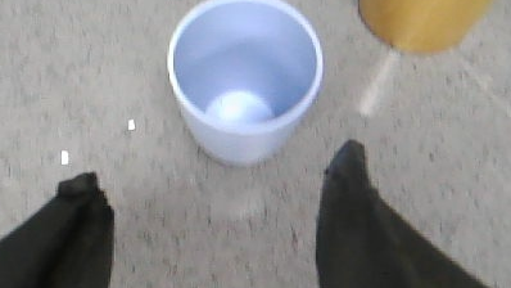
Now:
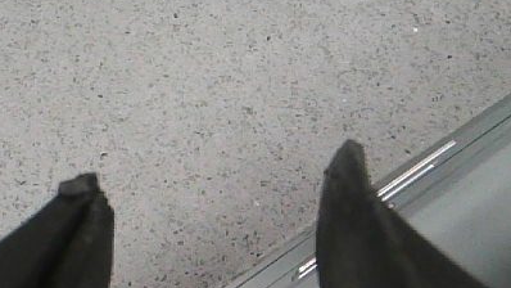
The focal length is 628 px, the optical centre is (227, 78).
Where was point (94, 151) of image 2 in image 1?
out of view
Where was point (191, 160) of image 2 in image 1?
out of view
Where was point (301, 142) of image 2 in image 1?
out of view
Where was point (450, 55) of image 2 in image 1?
out of view
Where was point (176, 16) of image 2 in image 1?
out of view
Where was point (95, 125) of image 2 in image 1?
out of view
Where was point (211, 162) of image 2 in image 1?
out of view
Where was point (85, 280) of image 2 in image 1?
on the gripper
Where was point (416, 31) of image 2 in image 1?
out of view
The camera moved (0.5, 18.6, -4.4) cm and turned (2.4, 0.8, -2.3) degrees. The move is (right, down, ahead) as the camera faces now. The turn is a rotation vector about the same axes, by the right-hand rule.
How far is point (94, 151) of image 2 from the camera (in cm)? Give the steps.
Same point in image 1: out of view, so can't triangulate
Estimated depth ≈ 36.8 cm
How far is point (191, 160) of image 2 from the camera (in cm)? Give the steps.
Same point in image 1: out of view, so can't triangulate
Estimated depth ≈ 36.6 cm
